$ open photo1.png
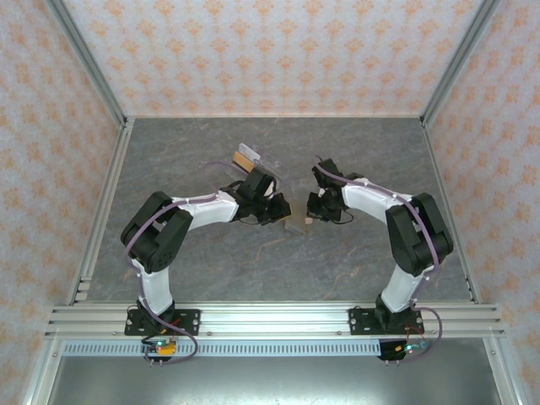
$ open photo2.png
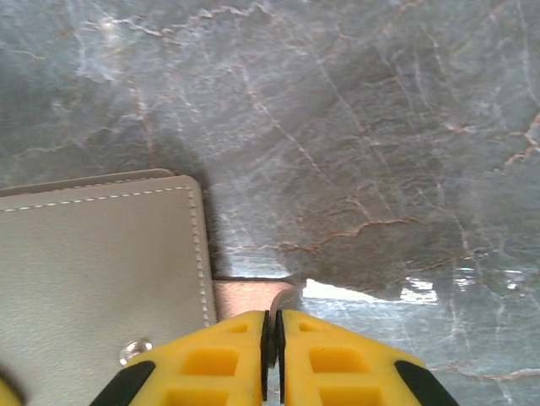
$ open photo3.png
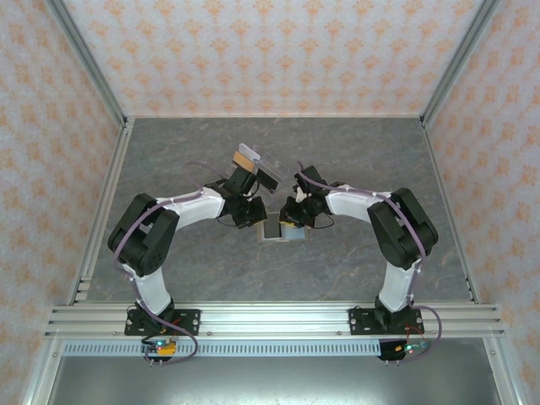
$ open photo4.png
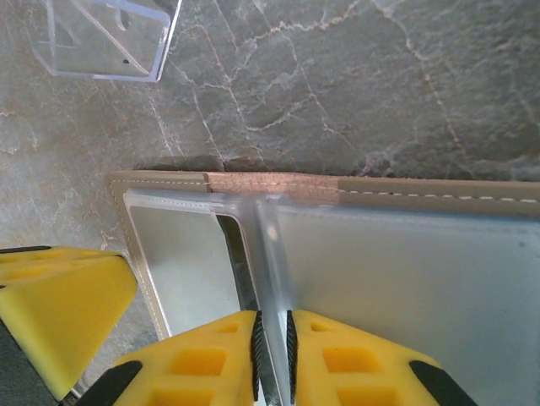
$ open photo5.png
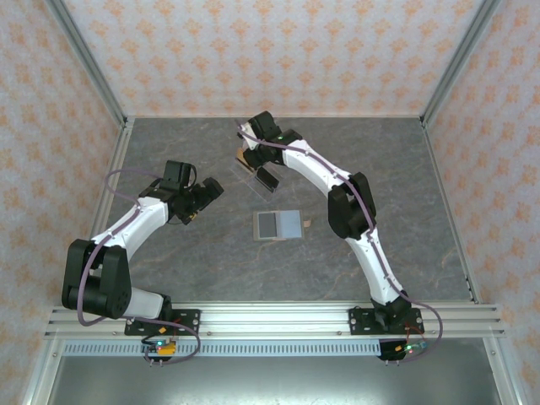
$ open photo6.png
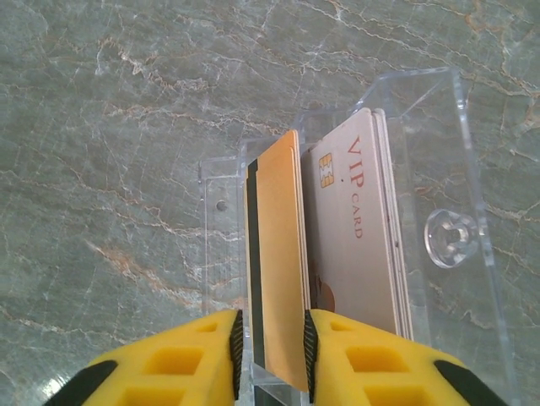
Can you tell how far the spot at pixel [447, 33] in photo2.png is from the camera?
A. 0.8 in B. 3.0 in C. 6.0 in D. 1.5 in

B

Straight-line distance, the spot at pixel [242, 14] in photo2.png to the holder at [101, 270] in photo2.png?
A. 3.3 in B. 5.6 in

A

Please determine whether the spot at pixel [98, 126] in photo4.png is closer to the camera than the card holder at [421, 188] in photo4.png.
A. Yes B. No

B

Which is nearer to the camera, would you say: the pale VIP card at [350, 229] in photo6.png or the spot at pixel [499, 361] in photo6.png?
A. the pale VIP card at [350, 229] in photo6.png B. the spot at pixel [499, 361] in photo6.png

A

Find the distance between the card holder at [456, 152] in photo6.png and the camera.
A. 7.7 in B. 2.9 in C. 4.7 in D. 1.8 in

A

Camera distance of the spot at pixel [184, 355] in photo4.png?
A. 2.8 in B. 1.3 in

A

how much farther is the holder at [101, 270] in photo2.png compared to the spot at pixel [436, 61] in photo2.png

0.9 in

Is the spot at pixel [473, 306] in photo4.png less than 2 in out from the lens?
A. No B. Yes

A

